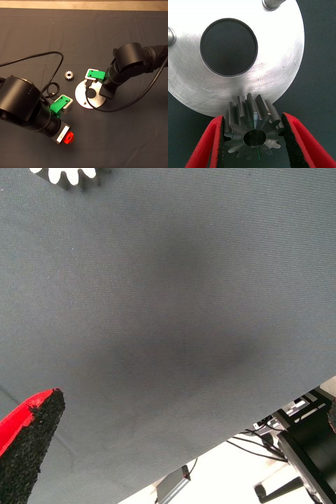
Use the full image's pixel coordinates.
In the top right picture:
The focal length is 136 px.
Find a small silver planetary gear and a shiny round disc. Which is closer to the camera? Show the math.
Small silver planetary gear: pixel (253, 134), depth ≈ 9.1 cm
Shiny round disc: pixel (180, 80), depth ≈ 12.6 cm
Depths: 9.1 < 12.6
Closer to the camera: small silver planetary gear
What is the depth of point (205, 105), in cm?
13.5
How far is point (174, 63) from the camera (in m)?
0.121
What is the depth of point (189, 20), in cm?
11.1
